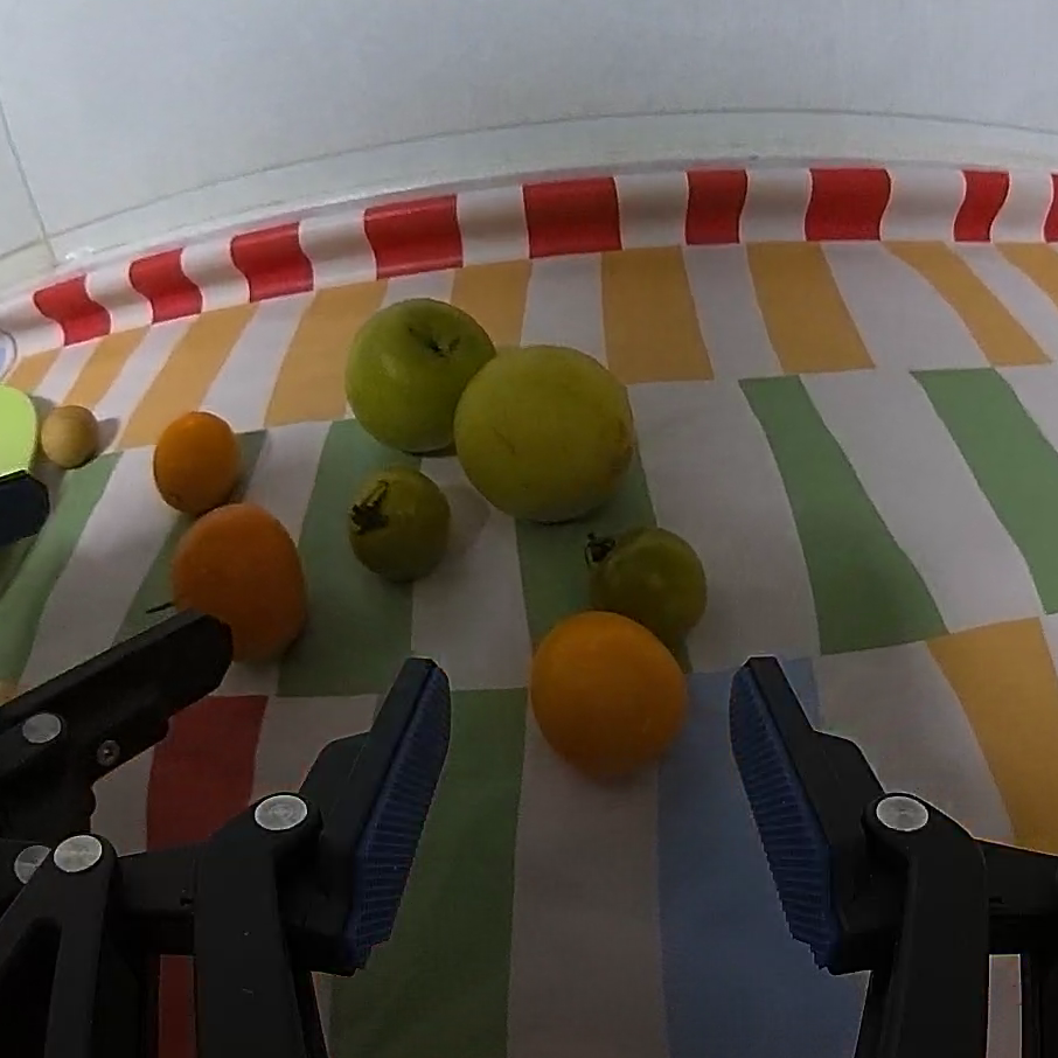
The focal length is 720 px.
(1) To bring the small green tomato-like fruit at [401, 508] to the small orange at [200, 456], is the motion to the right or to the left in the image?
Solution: Left.
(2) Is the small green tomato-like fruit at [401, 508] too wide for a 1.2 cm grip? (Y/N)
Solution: Y.
